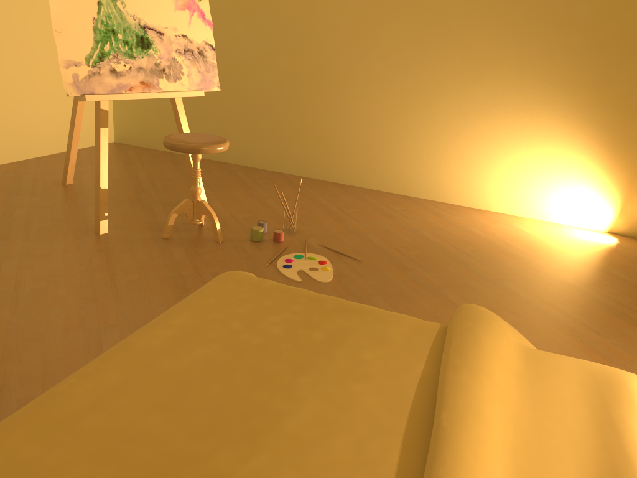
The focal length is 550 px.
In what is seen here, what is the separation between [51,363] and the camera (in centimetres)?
189

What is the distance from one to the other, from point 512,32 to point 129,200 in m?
2.81

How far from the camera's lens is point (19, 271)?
8.31 feet

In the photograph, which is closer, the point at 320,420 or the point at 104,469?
the point at 104,469

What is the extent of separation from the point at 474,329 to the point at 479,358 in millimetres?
136

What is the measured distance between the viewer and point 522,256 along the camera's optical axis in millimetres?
3284

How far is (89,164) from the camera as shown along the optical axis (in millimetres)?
4407

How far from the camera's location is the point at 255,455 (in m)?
0.98

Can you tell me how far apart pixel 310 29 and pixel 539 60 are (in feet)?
5.54

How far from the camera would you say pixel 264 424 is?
1.06 m

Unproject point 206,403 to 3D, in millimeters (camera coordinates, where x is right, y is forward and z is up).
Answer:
(-224, 1107, -330)

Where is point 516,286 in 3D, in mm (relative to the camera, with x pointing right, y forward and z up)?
(1027, 2858, -247)

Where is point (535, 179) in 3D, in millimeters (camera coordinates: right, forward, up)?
(1559, 3968, 427)

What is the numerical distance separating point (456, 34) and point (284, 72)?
136cm

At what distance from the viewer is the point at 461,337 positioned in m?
1.32

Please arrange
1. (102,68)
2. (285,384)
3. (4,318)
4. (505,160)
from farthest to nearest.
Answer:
(505,160) → (102,68) → (4,318) → (285,384)

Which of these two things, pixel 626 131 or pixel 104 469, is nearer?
pixel 104 469

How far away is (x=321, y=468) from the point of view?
0.97m

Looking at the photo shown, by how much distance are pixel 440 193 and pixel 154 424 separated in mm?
3524

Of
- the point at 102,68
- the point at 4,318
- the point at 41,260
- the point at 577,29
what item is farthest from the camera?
the point at 577,29

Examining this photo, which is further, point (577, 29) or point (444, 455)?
point (577, 29)

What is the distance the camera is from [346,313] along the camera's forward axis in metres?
1.52

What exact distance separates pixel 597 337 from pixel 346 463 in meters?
1.85
